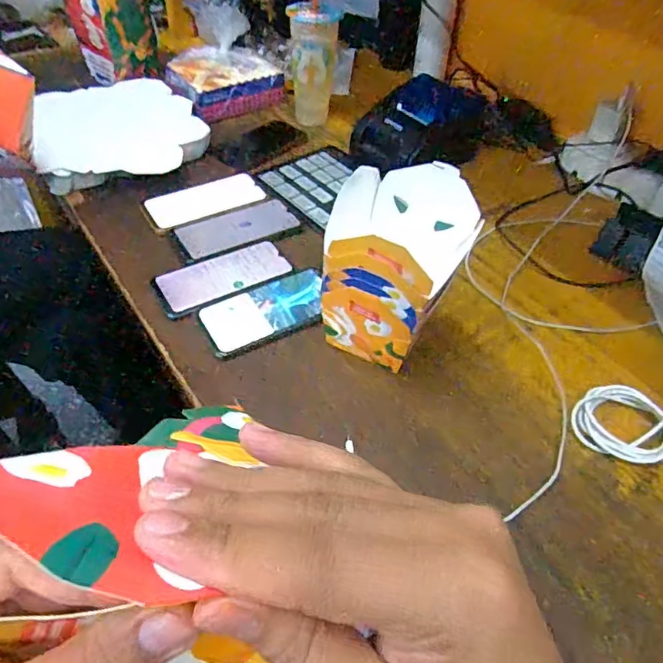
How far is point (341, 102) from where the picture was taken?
1037mm

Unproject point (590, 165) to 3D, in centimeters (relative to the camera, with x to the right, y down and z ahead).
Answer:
(40.2, -25.8, 84.6)

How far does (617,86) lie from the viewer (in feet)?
2.644

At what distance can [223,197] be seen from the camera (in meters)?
0.770

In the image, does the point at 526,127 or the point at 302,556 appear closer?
the point at 302,556

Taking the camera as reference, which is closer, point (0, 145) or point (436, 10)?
point (0, 145)

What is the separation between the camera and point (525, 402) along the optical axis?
0.576 meters

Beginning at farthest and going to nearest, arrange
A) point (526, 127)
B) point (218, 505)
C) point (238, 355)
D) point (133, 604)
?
point (526, 127) → point (238, 355) → point (218, 505) → point (133, 604)

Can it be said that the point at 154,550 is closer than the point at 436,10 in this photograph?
Yes

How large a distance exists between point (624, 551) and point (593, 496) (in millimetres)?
54

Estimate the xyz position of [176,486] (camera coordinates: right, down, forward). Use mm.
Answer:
(-50, 50, 175)

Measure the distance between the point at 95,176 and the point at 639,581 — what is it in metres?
0.796

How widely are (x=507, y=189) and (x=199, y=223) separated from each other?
48.1cm

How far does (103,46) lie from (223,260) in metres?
0.522

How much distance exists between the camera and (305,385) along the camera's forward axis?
57.3cm

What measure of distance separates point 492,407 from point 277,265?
0.306 m

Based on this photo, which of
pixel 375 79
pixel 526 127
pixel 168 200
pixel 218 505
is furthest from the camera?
pixel 375 79

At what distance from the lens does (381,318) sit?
536 mm

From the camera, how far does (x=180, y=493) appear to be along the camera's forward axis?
0.561ft

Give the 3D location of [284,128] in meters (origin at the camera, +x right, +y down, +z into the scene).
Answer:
(-0.084, -0.366, 0.979)

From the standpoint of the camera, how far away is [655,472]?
52.0cm

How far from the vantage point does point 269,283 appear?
65.7 centimetres

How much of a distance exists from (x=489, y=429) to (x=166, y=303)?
0.381m
